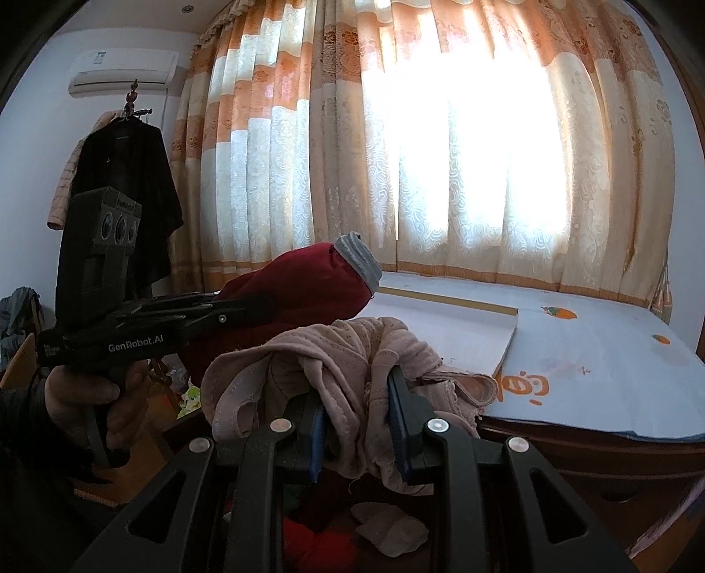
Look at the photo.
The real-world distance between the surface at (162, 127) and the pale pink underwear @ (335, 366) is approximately 198.4 cm.
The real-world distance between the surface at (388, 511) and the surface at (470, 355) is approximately 20.3 cm.
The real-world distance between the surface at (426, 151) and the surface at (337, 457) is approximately 76.4 cm.
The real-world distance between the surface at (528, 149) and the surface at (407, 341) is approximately 68.0 cm.
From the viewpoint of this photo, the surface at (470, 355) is 30.0 cm away.
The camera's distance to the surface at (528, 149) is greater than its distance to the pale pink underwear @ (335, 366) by 39.0 cm.
